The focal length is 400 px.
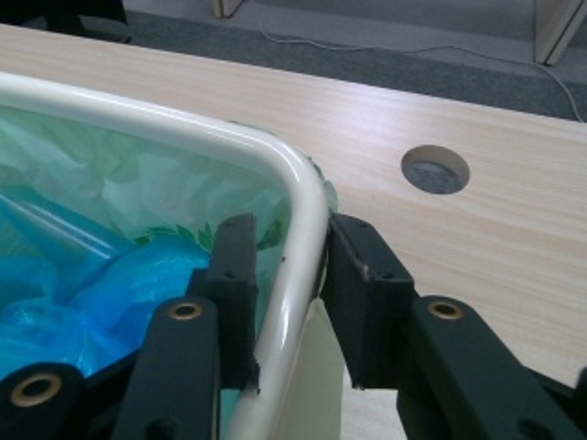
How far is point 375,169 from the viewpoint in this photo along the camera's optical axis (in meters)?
0.310

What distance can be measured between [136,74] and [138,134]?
0.308 meters

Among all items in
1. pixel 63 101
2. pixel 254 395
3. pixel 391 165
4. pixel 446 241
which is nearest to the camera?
pixel 254 395

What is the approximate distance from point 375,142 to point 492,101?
1.203 m

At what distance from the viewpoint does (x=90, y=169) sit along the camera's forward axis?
13.2cm

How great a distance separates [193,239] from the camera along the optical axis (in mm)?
129

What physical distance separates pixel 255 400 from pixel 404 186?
10.10 inches

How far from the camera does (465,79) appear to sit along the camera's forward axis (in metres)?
1.402

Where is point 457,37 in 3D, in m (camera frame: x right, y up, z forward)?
(0.606, 0.680, 1.543)

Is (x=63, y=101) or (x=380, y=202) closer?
(x=63, y=101)

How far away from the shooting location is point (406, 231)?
278 millimetres

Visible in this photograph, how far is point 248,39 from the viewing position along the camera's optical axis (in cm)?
150.3

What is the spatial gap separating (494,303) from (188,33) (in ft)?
5.211

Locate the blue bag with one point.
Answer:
(4, 294)

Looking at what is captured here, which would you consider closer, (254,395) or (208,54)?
(254,395)

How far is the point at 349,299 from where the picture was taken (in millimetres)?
80

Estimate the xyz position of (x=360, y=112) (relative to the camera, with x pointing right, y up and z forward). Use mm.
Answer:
(56, 92, 347)

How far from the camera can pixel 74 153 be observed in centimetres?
13.0
